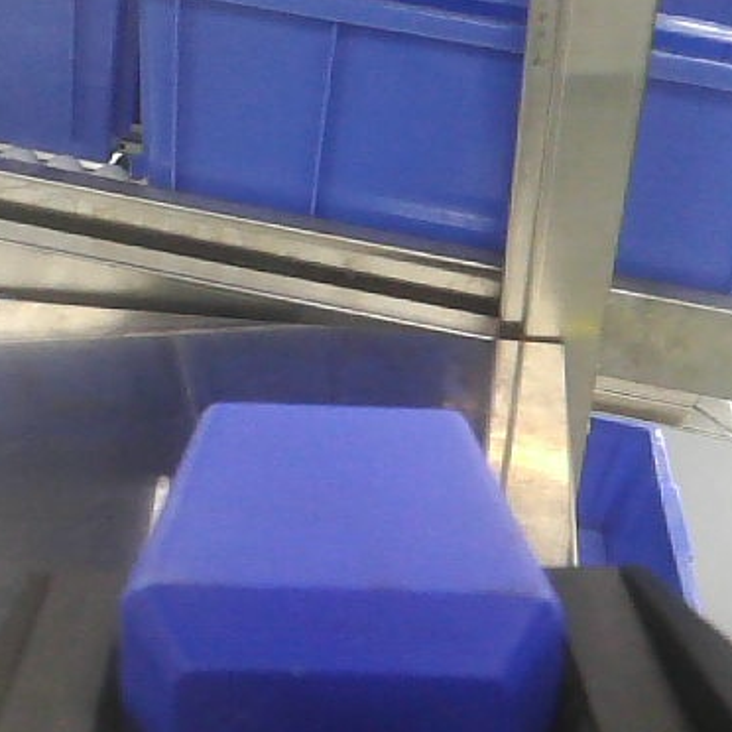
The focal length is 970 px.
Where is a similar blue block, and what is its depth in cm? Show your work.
Position in the image: (343, 620)
Edges: (124, 640), (561, 640)
Size in pixels = 561 - 124 = 437 px
True size ~ 4.2 cm
Depth = focal length * true size / size in pixels = 970 * 4.2 / 437 = 9.3 cm
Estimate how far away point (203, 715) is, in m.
0.091
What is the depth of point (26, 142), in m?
0.733
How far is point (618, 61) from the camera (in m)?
0.537
